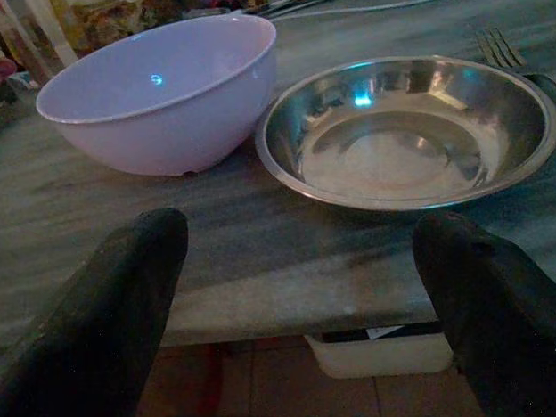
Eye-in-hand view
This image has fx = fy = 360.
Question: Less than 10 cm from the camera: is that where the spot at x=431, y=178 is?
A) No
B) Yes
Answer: A)

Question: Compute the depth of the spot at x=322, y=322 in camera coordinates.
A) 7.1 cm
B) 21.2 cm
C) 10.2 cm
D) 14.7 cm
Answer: D)

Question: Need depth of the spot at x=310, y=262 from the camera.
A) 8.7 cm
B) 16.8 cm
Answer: B)

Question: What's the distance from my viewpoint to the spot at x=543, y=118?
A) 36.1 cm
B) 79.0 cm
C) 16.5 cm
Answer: C)

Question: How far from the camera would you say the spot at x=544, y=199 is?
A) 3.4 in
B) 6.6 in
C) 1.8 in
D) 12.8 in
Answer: B)

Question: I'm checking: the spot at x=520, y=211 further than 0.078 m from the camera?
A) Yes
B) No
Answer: A)

